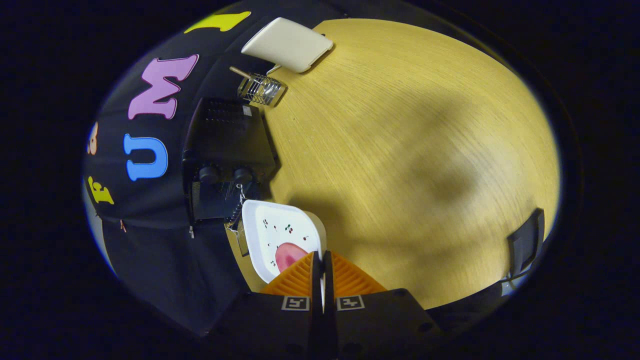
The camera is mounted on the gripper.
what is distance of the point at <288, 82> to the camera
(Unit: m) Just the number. 0.323
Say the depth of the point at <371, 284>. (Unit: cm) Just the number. 8.3
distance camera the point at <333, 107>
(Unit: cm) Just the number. 23.3
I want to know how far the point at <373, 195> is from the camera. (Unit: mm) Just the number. 197
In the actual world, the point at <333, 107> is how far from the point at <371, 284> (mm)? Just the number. 263
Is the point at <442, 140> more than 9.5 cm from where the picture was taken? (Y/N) Y
